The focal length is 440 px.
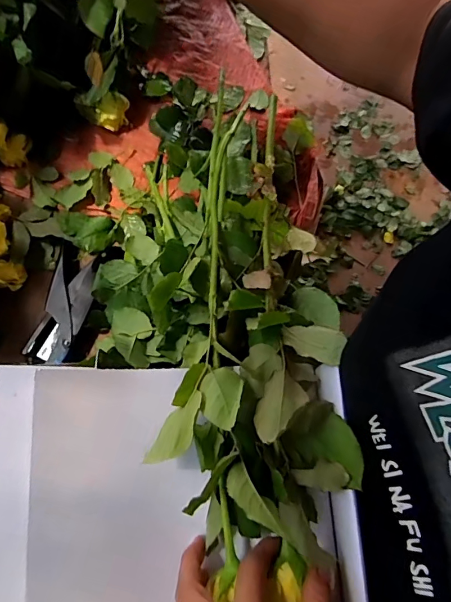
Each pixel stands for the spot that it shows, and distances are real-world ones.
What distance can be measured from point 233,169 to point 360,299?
103.3 centimetres

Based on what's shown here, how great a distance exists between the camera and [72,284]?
50.3 cm

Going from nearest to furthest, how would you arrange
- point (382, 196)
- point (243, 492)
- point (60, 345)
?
point (243, 492), point (60, 345), point (382, 196)

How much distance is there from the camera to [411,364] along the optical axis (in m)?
0.259

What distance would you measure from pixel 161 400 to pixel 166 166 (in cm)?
29.7

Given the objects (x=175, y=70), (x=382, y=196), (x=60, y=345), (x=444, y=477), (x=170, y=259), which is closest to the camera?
(x=444, y=477)

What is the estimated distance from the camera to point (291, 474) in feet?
1.011

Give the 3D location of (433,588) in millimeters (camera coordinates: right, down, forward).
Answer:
(115, 158, 245)

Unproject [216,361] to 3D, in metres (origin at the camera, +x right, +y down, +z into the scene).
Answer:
(-0.007, 0.045, 0.332)

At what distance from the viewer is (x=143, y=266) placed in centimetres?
44.5

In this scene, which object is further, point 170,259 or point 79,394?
point 170,259

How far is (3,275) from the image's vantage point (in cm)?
50.6

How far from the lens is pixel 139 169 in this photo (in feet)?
1.922

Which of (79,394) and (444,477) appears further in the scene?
(79,394)

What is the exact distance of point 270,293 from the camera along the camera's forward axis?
0.367 metres

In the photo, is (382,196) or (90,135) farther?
(382,196)

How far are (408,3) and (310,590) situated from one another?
1.362 ft

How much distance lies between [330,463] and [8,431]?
219 mm

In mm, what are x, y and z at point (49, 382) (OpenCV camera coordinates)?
(-119, 55, 301)

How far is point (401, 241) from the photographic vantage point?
148.7 cm

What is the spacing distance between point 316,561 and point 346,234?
4.322 feet

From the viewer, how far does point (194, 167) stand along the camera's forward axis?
464mm

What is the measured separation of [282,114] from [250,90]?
0.060m
